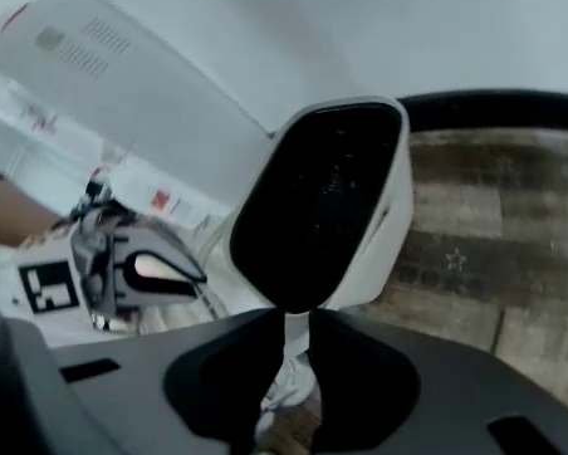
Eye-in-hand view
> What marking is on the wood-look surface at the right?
A small star outline
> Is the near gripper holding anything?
It doesn't appear to be clearly holding anything, though its tips are close to a pale object.
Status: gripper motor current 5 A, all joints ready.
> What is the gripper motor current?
5 A
> Distance of the spot seen at (324, 197) from camera < 500 mm? Answer yes or no.
Yes
> Checking: how far is the spot seen at (324, 197) from the point at (447, 246)? Give it in mm. No need to be exact. Digits only.
232
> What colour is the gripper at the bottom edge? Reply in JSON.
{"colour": "black"}
